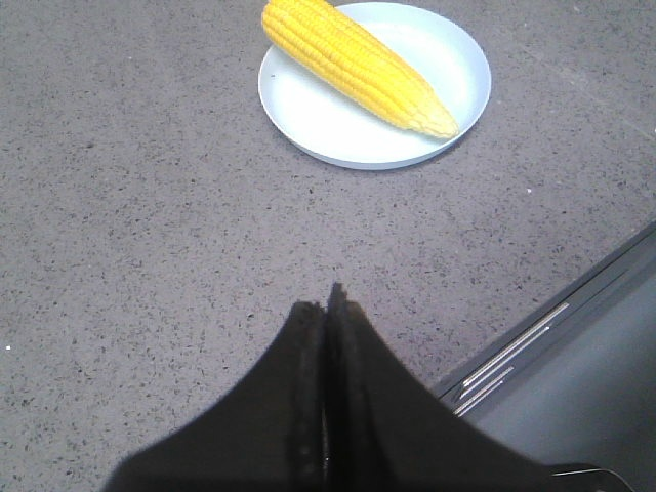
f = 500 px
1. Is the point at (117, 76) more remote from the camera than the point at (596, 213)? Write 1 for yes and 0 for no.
1
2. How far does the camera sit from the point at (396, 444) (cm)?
6.2
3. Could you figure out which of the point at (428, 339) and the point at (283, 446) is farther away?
point at (428, 339)
